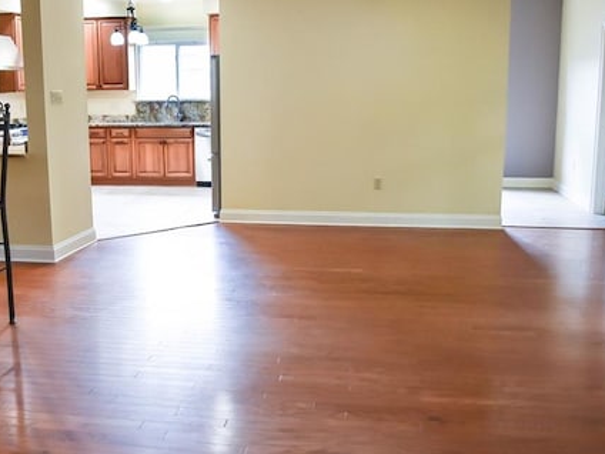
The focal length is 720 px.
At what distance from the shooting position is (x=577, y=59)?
28.2 feet

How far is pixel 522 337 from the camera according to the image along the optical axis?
4.04 metres

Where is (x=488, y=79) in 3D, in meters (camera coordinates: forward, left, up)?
(6.87, -1.75, 1.40)

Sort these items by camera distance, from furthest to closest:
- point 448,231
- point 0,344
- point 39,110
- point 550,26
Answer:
point 550,26 → point 448,231 → point 39,110 → point 0,344

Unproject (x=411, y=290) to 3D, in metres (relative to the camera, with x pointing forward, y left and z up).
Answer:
(4.96, -0.74, -0.43)

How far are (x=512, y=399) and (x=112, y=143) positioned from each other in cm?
778

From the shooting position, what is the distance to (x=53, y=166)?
558 cm

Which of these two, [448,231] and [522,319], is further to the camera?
[448,231]

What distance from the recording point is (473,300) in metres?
4.74

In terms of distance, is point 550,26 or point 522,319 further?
point 550,26

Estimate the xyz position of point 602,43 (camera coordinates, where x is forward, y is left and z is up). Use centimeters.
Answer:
(760, -310, 190)

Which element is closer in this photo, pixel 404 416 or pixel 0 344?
pixel 404 416

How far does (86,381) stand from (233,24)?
4510 mm

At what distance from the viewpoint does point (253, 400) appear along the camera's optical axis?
126 inches

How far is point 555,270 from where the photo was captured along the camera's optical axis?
551 cm

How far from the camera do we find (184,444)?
2.79 meters

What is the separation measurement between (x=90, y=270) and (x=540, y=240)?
3894mm

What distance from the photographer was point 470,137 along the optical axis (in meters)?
6.98

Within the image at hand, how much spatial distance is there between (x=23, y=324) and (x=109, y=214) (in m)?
3.73

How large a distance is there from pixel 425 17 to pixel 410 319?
355 cm

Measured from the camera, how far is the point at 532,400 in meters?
3.26

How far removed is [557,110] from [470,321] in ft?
19.4

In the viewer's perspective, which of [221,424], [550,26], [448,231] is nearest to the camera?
[221,424]
